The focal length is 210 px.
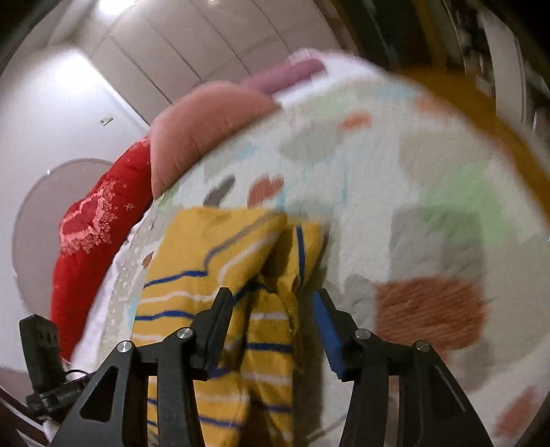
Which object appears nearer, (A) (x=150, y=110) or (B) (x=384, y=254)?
(B) (x=384, y=254)

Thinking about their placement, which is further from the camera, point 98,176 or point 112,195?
point 98,176

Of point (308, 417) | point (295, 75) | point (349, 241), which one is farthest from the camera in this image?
point (295, 75)

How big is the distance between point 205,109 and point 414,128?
0.502 m

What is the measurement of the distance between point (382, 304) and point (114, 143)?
231.2 cm

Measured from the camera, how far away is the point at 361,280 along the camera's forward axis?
159mm

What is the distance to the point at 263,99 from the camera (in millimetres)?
480

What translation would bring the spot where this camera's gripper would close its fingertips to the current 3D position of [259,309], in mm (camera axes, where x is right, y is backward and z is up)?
(-10, -12, -14)

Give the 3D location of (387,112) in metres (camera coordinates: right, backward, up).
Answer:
(0.187, -0.259, 0.200)

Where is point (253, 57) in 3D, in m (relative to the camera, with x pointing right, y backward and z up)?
(-0.160, -1.377, 1.597)

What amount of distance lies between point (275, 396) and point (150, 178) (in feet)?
2.442

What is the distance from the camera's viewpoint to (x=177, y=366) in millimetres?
57

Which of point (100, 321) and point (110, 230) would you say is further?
point (110, 230)

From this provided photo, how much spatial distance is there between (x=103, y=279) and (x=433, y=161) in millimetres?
801

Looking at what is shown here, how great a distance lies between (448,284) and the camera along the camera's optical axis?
11.4 cm

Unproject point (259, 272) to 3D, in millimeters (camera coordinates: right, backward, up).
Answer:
(-10, -160, -27)

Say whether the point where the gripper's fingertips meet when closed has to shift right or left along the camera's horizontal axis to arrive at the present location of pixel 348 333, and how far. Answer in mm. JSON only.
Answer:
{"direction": "right", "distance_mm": 31}

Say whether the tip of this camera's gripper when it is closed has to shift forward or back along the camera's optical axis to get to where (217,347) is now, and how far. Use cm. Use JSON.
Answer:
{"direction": "back", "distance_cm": 5.1}

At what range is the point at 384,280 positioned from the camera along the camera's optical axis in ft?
0.483

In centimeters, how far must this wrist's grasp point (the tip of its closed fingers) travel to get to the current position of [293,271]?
3.9

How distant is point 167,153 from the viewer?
49.8cm

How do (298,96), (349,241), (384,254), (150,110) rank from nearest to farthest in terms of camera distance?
(384,254) → (349,241) → (298,96) → (150,110)

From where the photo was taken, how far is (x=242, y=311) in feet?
0.459

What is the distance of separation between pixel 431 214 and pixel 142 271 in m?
0.500

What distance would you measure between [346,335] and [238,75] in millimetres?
2141

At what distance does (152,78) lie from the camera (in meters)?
1.444

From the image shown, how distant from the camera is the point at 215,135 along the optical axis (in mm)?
492
